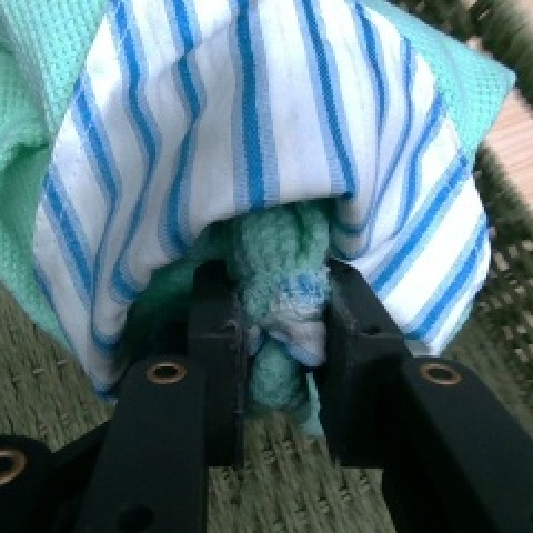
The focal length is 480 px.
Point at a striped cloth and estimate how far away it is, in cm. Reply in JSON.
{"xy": [258, 105], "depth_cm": 7.4}
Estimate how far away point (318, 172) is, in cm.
7.5
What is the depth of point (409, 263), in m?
0.096
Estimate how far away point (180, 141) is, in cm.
8.2
